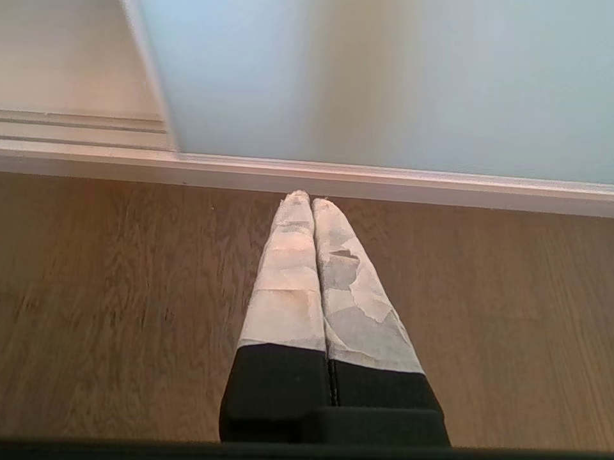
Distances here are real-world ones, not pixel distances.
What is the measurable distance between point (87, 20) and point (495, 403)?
3.630 feet

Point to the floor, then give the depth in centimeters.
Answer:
[115, 287], 70.2 centimeters

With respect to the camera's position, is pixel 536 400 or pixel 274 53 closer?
pixel 274 53

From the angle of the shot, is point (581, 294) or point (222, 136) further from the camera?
point (581, 294)

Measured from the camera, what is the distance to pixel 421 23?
0.502m

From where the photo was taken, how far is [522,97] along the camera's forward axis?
1.980 feet

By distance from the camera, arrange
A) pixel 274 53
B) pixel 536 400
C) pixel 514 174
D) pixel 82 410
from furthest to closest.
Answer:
pixel 514 174, pixel 536 400, pixel 82 410, pixel 274 53

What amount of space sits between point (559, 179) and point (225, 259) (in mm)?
621

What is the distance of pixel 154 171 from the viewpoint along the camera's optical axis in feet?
2.529

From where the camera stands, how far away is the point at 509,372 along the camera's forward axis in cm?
71.1

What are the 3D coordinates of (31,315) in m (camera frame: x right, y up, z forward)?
(-0.474, -0.148, 0.665)

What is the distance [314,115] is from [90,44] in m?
0.561

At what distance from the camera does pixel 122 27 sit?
862mm

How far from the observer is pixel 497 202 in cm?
83.0

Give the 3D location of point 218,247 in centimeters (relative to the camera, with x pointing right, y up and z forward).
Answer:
(-16.5, -3.2, 75.5)

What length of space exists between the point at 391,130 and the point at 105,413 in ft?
2.089

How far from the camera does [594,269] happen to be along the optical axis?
32.07 inches

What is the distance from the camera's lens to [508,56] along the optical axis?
1.784ft
